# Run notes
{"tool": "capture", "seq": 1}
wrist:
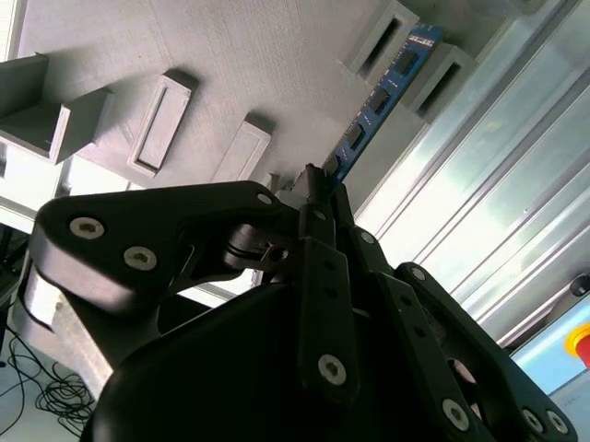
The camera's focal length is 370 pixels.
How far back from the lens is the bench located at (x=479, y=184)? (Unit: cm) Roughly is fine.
23 centimeters
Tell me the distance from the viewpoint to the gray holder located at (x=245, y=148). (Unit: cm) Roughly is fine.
20 centimeters
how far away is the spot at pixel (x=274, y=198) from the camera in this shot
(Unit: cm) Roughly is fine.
12 centimeters
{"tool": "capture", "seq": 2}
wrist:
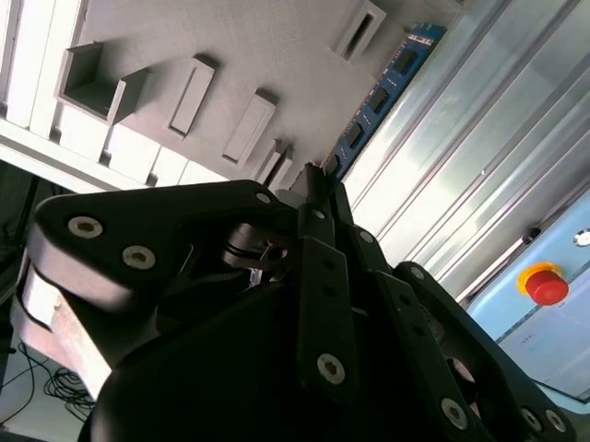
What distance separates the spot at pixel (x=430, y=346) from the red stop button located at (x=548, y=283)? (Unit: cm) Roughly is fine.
27 centimeters
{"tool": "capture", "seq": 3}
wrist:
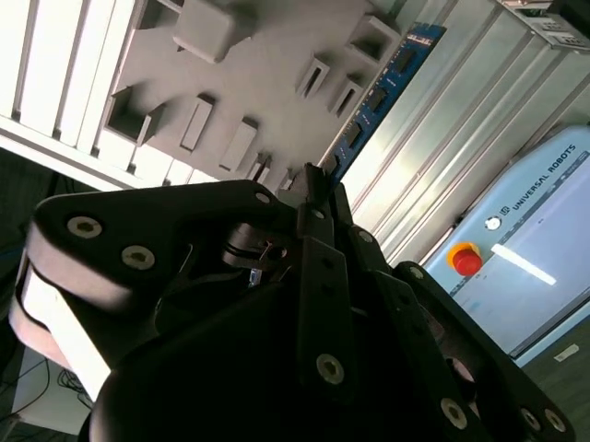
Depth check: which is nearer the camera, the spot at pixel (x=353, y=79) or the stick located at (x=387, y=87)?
the stick located at (x=387, y=87)
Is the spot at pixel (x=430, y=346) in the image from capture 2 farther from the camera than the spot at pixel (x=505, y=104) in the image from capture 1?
nope
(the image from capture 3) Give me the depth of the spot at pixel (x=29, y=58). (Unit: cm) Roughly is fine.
34 centimeters
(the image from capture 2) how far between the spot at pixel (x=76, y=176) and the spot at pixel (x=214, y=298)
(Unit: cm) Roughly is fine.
26 centimeters
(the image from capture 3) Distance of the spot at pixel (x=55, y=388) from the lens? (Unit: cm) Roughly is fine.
164 centimeters
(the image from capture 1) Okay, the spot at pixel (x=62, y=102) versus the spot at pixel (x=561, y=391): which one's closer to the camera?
the spot at pixel (x=62, y=102)
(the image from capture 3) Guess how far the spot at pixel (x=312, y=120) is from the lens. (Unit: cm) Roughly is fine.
36 centimeters
